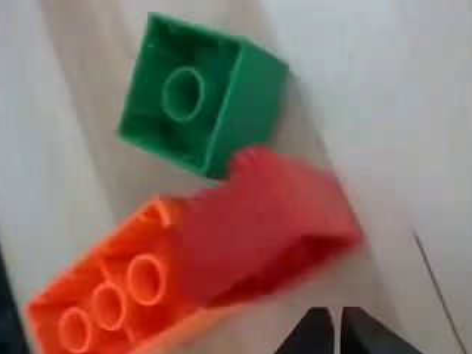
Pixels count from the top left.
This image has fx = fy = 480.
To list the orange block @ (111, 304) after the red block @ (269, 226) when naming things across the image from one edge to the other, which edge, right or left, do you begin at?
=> right
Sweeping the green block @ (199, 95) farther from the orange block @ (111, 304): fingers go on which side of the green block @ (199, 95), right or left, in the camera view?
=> left
